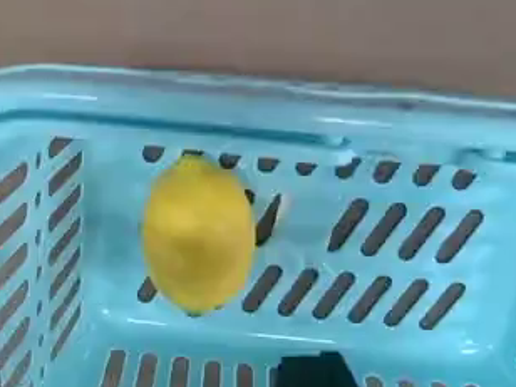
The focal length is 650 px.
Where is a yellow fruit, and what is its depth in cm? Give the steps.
Location: (198, 235)
Edges: (143, 233), (253, 233)
Size in the image = 253 − 143 = 110 px
Physical size ≈ 5.7 cm
Depth = focal length × physical size ÷ size in the image = 650 × 5.7 ÷ 110 = 33.7 cm
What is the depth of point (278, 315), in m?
0.400
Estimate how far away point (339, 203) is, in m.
0.373
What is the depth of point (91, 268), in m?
0.389
